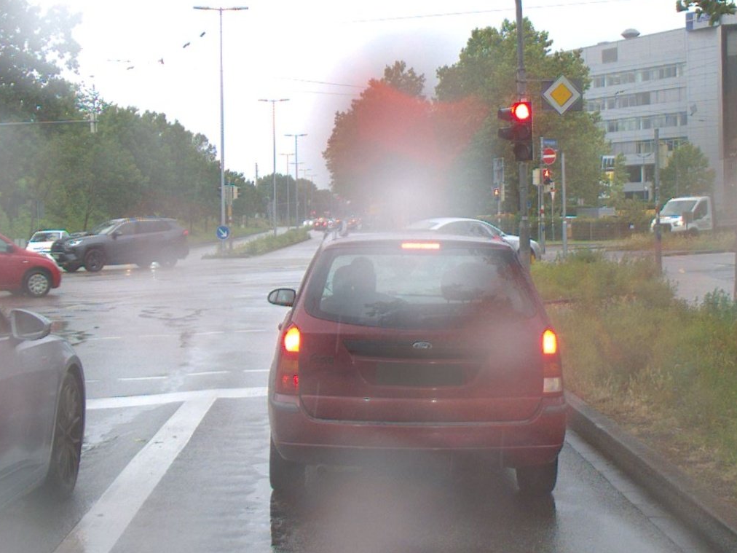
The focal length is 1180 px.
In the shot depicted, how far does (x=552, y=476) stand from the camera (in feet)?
19.9

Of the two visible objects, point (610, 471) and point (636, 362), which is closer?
point (610, 471)

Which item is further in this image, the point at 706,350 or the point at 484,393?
the point at 706,350

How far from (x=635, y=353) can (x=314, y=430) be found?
4324 mm

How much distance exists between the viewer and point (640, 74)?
7204 millimetres

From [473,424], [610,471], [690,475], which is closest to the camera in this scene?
[473,424]

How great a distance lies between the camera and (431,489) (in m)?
6.05

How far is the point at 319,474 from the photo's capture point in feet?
20.0

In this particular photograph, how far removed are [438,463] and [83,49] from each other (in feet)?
207

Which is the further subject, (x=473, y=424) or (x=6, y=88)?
(x=6, y=88)

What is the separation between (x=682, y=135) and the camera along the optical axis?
713 cm

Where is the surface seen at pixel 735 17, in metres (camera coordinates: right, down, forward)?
(2.19, -1.47, 6.95)

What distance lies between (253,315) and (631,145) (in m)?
2.65

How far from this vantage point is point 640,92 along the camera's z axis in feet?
23.6

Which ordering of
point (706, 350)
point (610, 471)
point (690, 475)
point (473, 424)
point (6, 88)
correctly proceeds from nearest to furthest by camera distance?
1. point (473, 424)
2. point (690, 475)
3. point (610, 471)
4. point (706, 350)
5. point (6, 88)

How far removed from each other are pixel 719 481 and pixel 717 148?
191 cm

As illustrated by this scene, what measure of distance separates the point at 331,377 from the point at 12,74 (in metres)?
61.6

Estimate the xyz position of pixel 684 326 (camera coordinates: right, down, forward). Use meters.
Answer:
(3.29, 0.50, 12.24)

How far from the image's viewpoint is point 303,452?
602 centimetres

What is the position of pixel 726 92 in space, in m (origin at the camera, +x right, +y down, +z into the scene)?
(2.16, -1.06, 7.03)

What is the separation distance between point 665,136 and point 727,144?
0.37m

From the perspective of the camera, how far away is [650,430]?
8.14 m

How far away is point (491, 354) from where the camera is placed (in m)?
6.14
